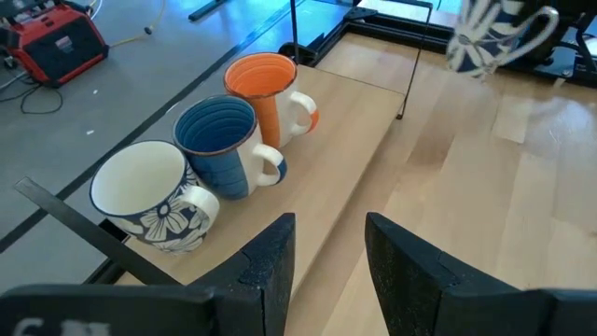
Question: Going left to right through the image, is the orange mug near (259,76) the first of the orange mug near (259,76) and the white flowered mug near (147,194) you would count?
a) yes b) no
Answer: b

Question: Treating the picture as a map oriented with south at the top, which is further south: the orange mug near (259,76) or the white flowered mug near (147,194)?
a) the orange mug b) the white flowered mug
Answer: a

Question: Were the orange mug near (259,76) and the white flowered mug near (147,194) swapped, would the camera then see the white flowered mug near (147,194) to the right or left of the orange mug near (259,76)?
a) left b) right
Answer: b

